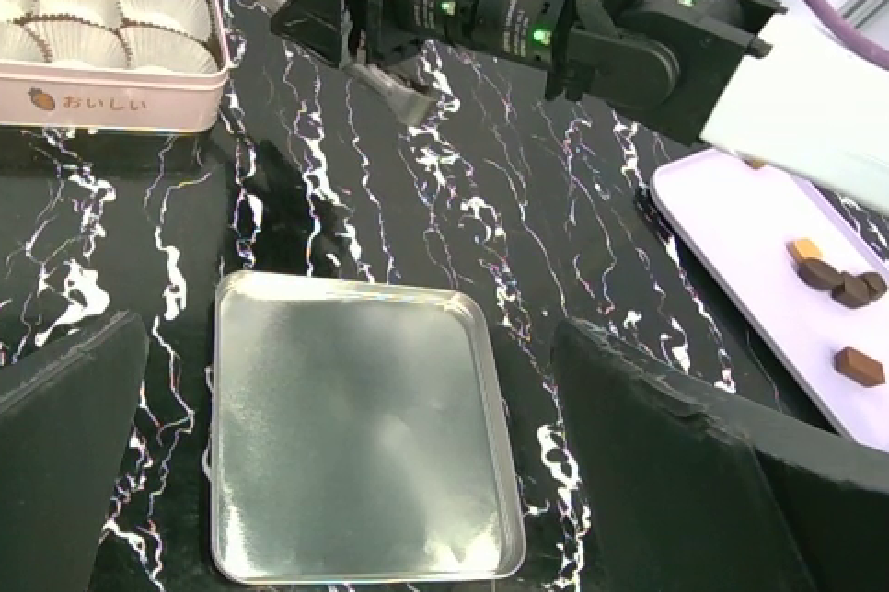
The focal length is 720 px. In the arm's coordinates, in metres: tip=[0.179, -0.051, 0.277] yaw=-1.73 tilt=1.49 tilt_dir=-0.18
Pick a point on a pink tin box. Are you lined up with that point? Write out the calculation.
Pink tin box: at (74, 21)
Where the gripper would land, going straight down: (178, 582)
Offset right in the image ≈ -0.128 m
Offset up in the image ≈ 0.337 m
Image right, in the arm's axes = (cos(yaw), sin(yaw)) = (cos(-1.73), sin(-1.73)) = (-0.159, -0.987)
Image up, in the arm's axes = (-sin(yaw), cos(yaw)) = (0.987, -0.159)
Move = offset right × image right + offset up × image up = -0.128 × (-0.159, -0.987) + 0.337 × (0.987, -0.159) = (0.353, 0.073) m
New position = tip + move = (0.179, -0.051) + (0.353, 0.073) = (0.532, 0.022) m
Distance to move = √(0.353² + 0.073²) = 0.360 m
Lined up (within 0.02 m)? 0.360 ≥ 0.02, so no
